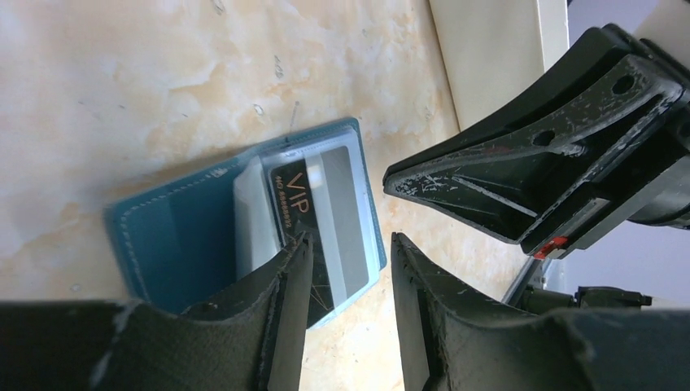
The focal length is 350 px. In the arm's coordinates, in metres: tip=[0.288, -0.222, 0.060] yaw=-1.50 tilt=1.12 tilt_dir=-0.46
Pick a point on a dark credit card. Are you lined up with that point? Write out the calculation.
Dark credit card: pixel (293, 201)
Spot straight below the gripper: (279, 233)
Gap right in the picture: about -0.006 m (measured in the arm's xy plane; from this camera angle, the point appears right of the landing spot)
Gap up in the picture: about 0.016 m
Picture right, in the arm's axes = (cos(yaw), sin(yaw)) = (cos(-1.50), sin(-1.50)) = (0.071, -0.997)
Picture up, in the arm's axes = (-sin(yaw), cos(yaw)) = (0.997, 0.071)
Move = gap right * picture right + gap up * picture up = -0.006 * (0.071, -0.997) + 0.016 * (0.997, 0.071) = (0.016, 0.007) m
Goal = tip + move = (0.288, -0.222) + (0.016, 0.007) = (0.304, -0.215) m
Distance to move = sqrt(0.016^2 + 0.007^2) = 0.017 m
Lined up (within 0.02 m)? 0.017 < 0.02, so yes
